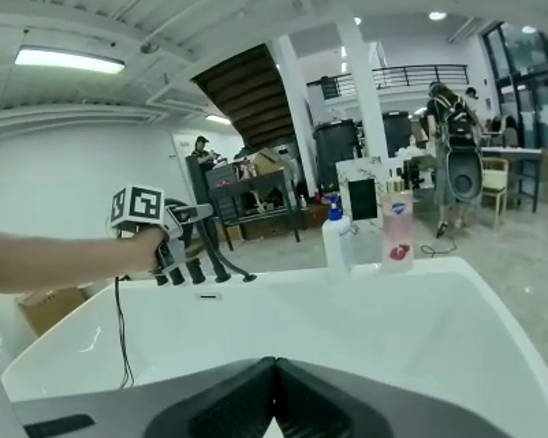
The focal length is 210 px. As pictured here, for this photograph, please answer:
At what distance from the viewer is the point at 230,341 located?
0.602 metres

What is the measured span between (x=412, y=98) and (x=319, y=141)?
21.498 ft

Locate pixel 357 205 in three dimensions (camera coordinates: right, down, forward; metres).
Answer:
(0.866, -0.161, 2.096)

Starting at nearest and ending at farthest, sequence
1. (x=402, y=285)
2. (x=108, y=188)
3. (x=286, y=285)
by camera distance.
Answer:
(x=402, y=285) → (x=286, y=285) → (x=108, y=188)

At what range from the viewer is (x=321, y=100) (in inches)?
136.95

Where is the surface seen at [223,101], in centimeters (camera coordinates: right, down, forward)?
(-89.7, -214.8, 358.5)

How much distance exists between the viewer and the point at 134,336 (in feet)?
2.581

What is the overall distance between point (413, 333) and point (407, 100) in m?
8.754

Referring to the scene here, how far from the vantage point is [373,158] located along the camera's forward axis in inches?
76.43

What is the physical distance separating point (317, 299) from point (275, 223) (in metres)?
2.415

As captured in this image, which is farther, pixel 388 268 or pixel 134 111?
pixel 134 111

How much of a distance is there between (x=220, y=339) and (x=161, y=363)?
0.461 meters

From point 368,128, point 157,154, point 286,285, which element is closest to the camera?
point 286,285

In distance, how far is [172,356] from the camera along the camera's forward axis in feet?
2.361

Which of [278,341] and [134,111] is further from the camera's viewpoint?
[134,111]

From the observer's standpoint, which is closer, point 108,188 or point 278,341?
point 278,341

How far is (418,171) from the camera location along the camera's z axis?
2435 mm

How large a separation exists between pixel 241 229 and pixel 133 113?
8.644 ft

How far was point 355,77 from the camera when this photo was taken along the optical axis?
2.138 metres

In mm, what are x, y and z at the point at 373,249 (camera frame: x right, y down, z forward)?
(918, 252, 1773)

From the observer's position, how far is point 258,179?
7.564ft

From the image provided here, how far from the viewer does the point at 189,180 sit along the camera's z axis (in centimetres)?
450.8

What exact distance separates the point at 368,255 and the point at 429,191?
64.33 inches
